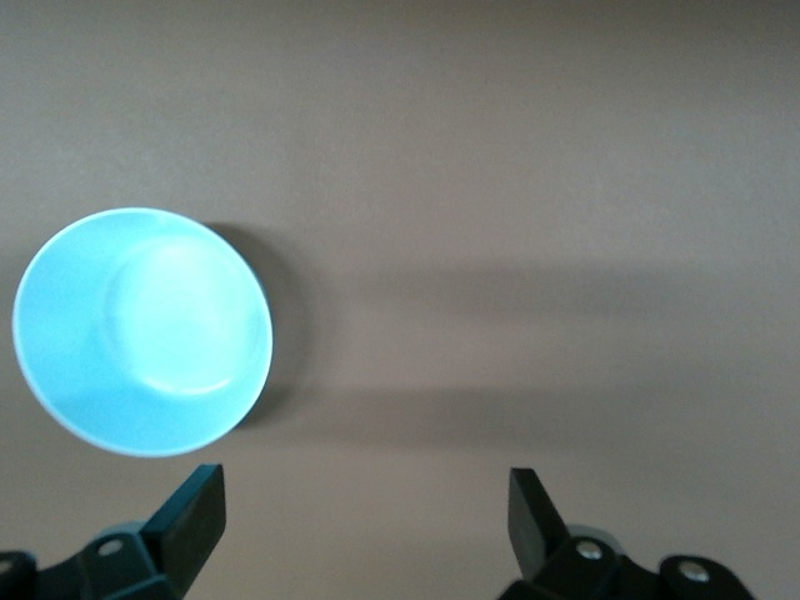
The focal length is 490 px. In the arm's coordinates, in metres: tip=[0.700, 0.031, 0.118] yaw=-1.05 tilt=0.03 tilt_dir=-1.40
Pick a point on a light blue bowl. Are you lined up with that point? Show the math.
Light blue bowl: at (143, 328)
Where the gripper would land: (376, 380)
Offset right in the image ~ -0.128 m
Offset up in the image ~ 0.034 m
Image right, in the arm's axes = (cos(yaw), sin(yaw)) = (cos(-1.05), sin(-1.05)) = (0.498, -0.867)
Image up, in the arm's axes = (-sin(yaw), cos(yaw)) = (0.867, 0.498)
Move = offset right * image right + offset up * image up = -0.128 * (0.498, -0.867) + 0.034 * (0.867, 0.498) = (-0.034, 0.128) m
Target = tip + move = (0.700, 0.031) + (-0.034, 0.128) = (0.666, 0.159) m
Distance to move = sqrt((-0.034)**2 + 0.128**2) = 0.132 m
Lined up (within 0.02 m)? 0.132 >= 0.02, so no
